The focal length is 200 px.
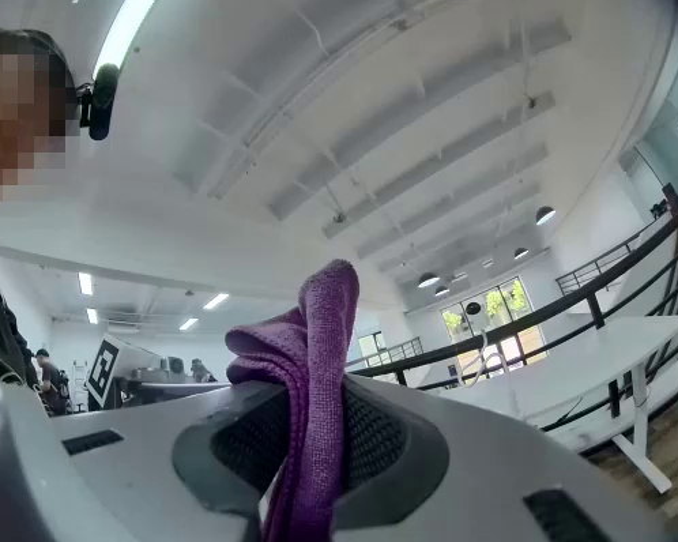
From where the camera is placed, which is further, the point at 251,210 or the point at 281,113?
the point at 251,210

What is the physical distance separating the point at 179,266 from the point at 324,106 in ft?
8.38

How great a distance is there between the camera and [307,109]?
6.778 feet

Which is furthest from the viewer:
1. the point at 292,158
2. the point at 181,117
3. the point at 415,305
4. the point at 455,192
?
the point at 415,305

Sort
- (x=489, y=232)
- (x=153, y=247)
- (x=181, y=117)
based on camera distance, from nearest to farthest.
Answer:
1. (x=181, y=117)
2. (x=153, y=247)
3. (x=489, y=232)

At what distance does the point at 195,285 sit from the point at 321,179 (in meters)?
2.35

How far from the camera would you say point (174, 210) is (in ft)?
6.60

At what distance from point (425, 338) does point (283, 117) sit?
26.701ft

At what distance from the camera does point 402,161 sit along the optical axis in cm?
341.9

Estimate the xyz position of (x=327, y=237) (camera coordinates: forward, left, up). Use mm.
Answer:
(4735, 262, 777)

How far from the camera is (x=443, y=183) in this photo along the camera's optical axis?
4.19 metres

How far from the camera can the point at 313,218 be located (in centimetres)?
413.6

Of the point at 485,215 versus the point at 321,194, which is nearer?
the point at 321,194

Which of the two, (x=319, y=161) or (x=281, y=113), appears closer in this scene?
(x=281, y=113)

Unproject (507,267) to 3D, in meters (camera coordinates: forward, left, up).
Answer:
(6.512, -6.136, 0.151)

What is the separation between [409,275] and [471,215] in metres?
3.07

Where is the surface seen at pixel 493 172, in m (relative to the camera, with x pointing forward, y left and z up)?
(4.199, -3.797, 2.384)

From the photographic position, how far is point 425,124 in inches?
109.44

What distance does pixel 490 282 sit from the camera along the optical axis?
21.934ft

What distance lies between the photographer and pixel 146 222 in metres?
1.69

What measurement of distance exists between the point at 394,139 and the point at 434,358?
122.44 inches

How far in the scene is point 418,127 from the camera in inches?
110.24

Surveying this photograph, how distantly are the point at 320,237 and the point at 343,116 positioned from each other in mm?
2633
